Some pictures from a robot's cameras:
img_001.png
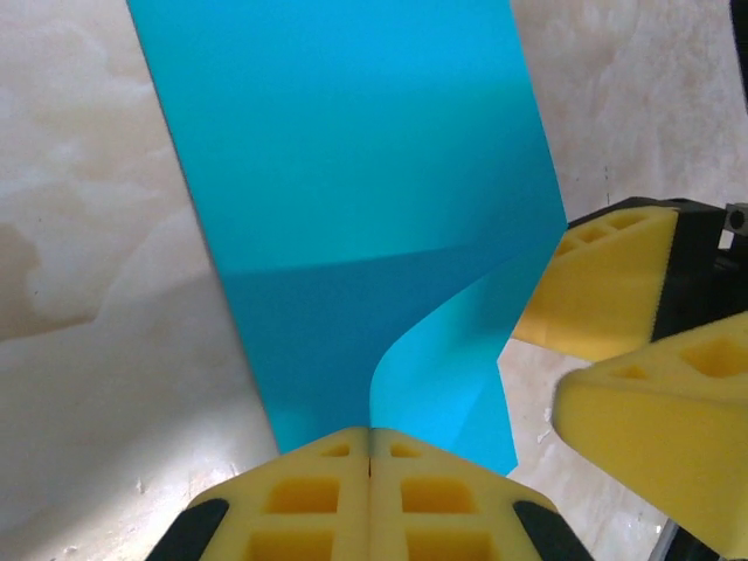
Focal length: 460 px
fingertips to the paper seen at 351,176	left by 1 cm, up by 4 cm and forward by 6 cm
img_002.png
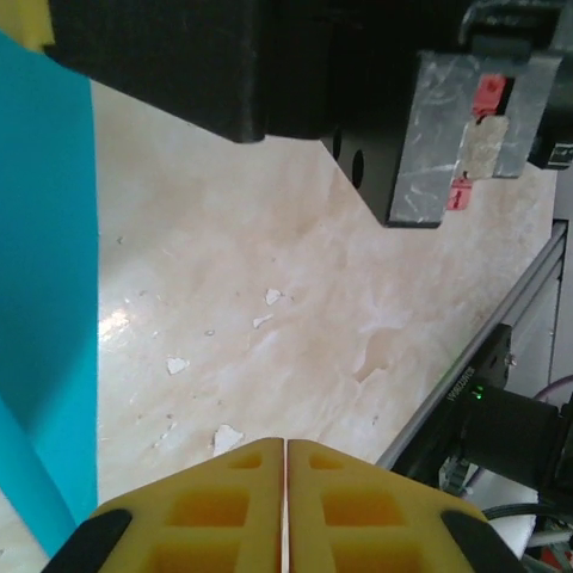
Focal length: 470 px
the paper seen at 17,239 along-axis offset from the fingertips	3 cm
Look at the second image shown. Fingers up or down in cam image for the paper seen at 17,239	up
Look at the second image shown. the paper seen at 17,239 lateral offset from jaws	left by 6 cm
